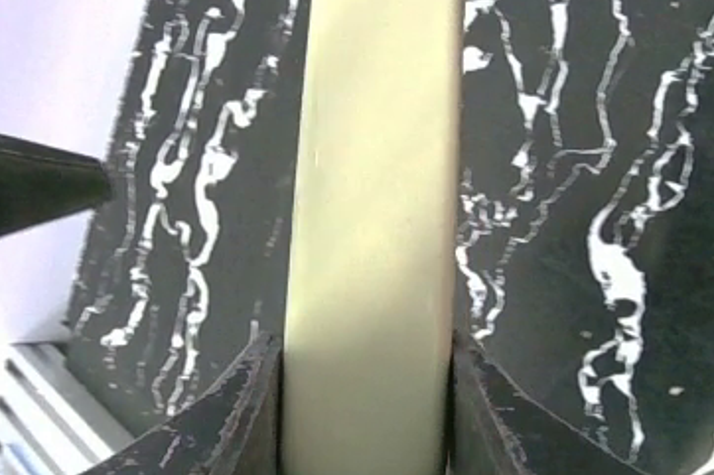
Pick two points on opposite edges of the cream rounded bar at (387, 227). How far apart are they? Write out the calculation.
True size ≈ 2.7 cm
Edges: (292, 223), (453, 231)
Size in pixels = sqrt((453 - 292)^2 + (231 - 223)^2) = 161 px
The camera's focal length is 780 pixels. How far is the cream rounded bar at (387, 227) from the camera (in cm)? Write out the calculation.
Distance = focal length * true size / size in pixels = 780 * 2.7 / 161 = 13.1 cm
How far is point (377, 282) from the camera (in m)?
0.126
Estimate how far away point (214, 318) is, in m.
0.399
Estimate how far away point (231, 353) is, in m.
0.389
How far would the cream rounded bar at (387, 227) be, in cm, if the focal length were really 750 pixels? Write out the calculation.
Distance = focal length * true size / size in pixels = 750 * 2.7 / 161 = 12.6 cm
